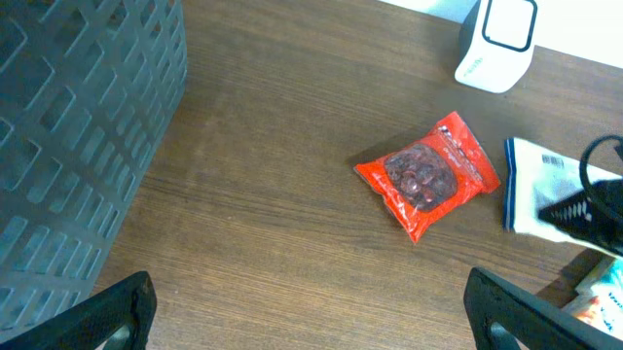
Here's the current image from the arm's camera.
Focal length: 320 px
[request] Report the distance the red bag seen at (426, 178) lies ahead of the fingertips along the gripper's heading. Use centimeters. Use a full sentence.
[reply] Along the gripper's pointing direction, the red bag seen at (426, 178) lies ahead of the fingertips by 27.0 cm.
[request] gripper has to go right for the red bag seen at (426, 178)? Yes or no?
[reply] yes
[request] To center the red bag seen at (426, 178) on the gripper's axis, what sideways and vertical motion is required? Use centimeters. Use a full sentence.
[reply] The sideways and vertical offset from the gripper's axis to the red bag seen at (426, 178) is 13.8 cm to the right and 9.8 cm down.
